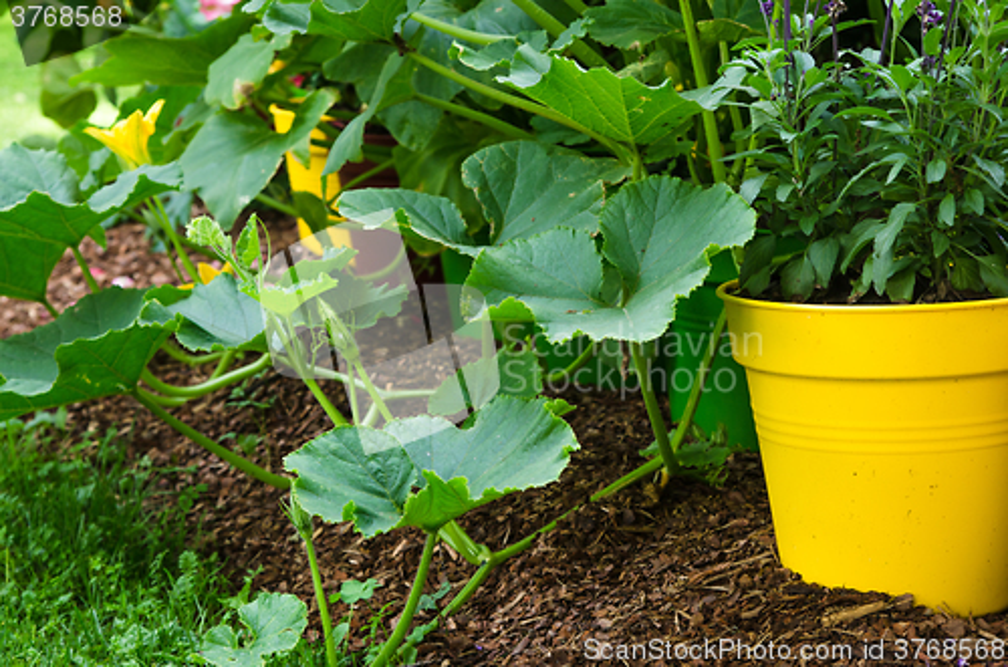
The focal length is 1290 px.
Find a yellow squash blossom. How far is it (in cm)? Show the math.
Location: (130, 136)
Edges: (111, 150), (164, 103)
Apparent size = sqrt((164 - 111)^2 + (150 - 103)^2) = 71 px
Physical size ≈ 7.7 cm
Distance = focal length * physical size / apparent size = 1290 * 7.7 / 71 = 139.9 cm
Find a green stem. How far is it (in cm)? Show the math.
Location: (519, 103)
Edges: (410, 55), (625, 152)
Apparent size = sqrt((625 - 410)^2 + (152 - 55)^2) = 236 px
Physical size ≈ 22.7 cm
Distance = focal length * physical size / apparent size = 1290 * 22.7 / 236 = 124.1 cm
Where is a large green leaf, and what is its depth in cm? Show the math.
Location: (430, 466)
Edges: (295, 490), (575, 440)
Apparent size = sqrt((575 - 295)^2 + (490 - 440)^2) = 284 px
Physical size ≈ 23.8 cm
Distance = focal length * physical size / apparent size = 1290 * 23.8 / 284 = 108.1 cm
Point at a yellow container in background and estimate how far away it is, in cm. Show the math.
Location: (311, 172)
Edges: (279, 107), (347, 244)
Apparent size = sqrt((347 - 279)^2 + (244 - 107)^2) = 153 px
Physical size ≈ 21.0 cm
Distance = focal length * physical size / apparent size = 1290 * 21.0 / 153 = 177.1 cm
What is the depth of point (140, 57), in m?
1.501
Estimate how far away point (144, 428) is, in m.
1.652
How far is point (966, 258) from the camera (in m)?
1.058
